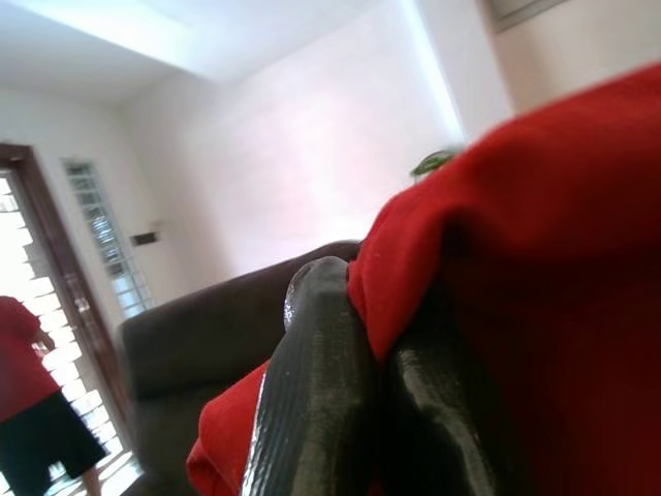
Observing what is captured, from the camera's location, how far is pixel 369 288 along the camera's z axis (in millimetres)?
63

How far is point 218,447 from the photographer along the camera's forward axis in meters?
0.09

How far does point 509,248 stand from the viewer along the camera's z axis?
6.4 cm

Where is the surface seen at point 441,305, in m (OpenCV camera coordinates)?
(0.017, 0.009, 0.065)

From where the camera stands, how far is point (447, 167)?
0.215ft

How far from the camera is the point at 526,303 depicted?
0.240ft

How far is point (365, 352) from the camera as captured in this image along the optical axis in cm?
5.7

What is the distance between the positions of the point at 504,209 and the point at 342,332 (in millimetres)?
31

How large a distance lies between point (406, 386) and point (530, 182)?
0.04m

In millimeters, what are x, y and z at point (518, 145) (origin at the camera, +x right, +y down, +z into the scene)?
(28, -16, 63)

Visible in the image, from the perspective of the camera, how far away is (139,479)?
866 millimetres

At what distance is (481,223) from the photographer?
6.3 cm

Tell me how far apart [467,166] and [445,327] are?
0.02 meters

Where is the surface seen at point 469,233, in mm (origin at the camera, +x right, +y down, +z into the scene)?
(21, -3, 65)

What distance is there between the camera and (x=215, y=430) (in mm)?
89
